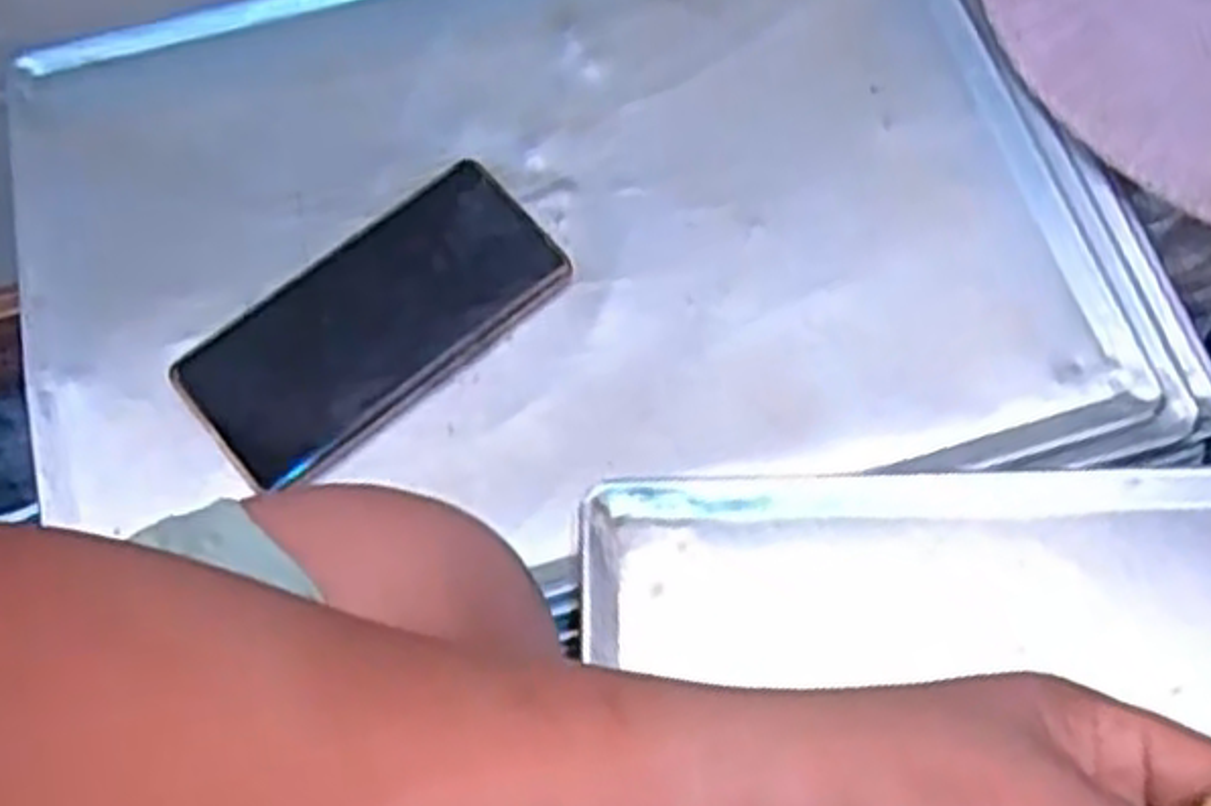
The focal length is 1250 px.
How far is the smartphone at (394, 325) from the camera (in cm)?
52.9
